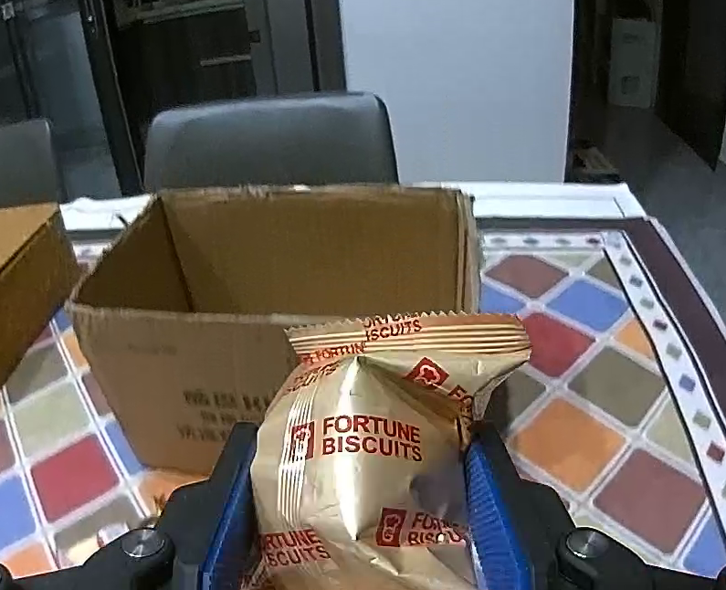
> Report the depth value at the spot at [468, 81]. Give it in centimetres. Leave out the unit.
136.0
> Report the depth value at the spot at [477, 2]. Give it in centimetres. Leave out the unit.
123.3
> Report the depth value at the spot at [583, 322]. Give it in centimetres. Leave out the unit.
48.0
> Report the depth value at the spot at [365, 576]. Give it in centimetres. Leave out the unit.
8.5
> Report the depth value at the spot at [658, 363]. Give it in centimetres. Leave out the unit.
42.7
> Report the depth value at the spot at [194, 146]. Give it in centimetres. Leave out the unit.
78.0
